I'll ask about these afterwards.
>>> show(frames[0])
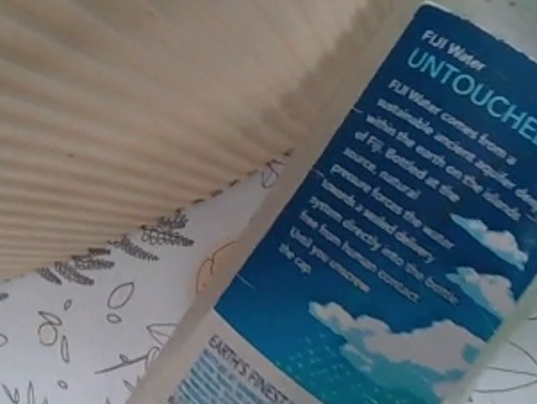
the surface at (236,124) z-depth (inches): 5.6
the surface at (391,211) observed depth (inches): 4.3
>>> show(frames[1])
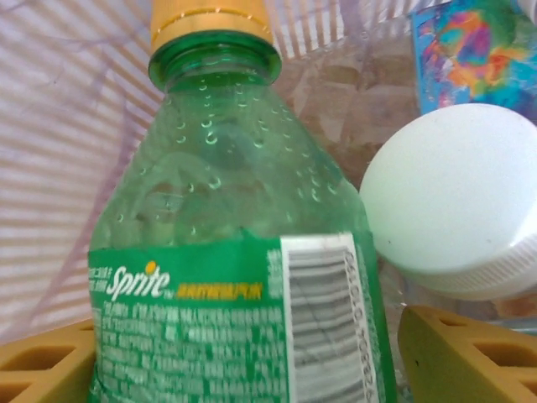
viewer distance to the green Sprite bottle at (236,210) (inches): 2.5
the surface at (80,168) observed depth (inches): 9.7
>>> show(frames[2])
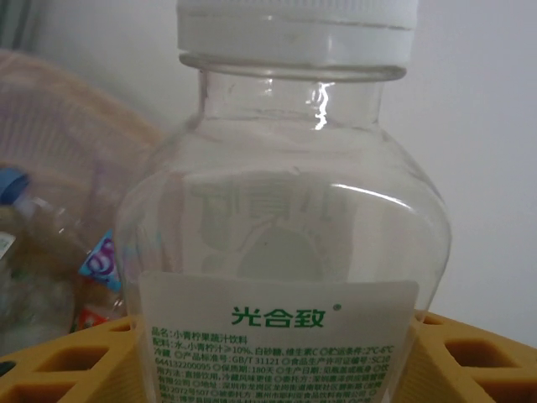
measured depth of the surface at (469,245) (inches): 22.2
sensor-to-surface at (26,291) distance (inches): 10.9
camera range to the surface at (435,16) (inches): 15.0
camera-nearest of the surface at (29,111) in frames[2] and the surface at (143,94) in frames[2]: surface at (29,111) in frames[2]
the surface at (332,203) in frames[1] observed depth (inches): 2.9
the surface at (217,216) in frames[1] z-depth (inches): 2.5
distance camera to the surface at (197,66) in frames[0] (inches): 4.5
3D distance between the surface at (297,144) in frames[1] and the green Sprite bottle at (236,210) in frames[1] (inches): 1.0
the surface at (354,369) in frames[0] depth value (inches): 4.2
